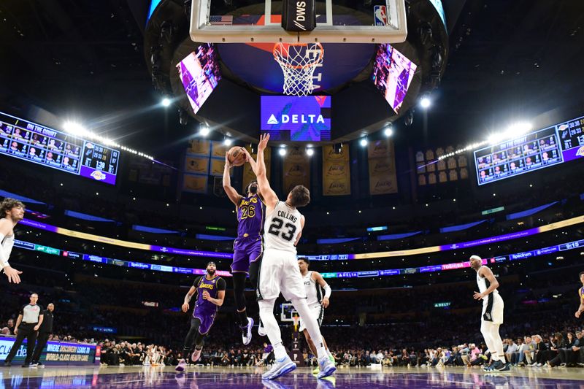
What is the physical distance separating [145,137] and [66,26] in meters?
14.2

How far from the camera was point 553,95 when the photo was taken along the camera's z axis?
31.3 meters

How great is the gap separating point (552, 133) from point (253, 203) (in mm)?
29981

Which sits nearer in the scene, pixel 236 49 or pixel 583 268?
pixel 236 49

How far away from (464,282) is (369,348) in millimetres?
10701

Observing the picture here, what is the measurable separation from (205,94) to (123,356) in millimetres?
13803

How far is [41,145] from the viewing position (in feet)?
94.8

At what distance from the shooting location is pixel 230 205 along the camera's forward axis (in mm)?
41219

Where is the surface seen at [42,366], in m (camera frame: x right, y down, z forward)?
(-6.17, 4.24, 10.36)

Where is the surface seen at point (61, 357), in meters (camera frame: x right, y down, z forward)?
(-7.78, 5.52, 14.15)

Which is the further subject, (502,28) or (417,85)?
(502,28)

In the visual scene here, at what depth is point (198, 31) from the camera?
6.89 m

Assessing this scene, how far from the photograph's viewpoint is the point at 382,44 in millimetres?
17672

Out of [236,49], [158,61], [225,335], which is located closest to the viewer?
[158,61]

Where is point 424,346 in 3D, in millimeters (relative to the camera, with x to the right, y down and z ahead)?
(10359, 11872, 32750)

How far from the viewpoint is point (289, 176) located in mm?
35906

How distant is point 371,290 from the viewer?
41062 mm

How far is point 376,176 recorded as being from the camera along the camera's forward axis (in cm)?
3591

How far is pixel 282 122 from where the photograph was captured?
20.2 meters

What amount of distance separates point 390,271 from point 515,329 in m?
11.8

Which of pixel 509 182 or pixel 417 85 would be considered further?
pixel 509 182

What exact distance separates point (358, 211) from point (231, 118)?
24.7 metres

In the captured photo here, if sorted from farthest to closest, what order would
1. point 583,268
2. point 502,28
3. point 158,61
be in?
1. point 583,268
2. point 502,28
3. point 158,61
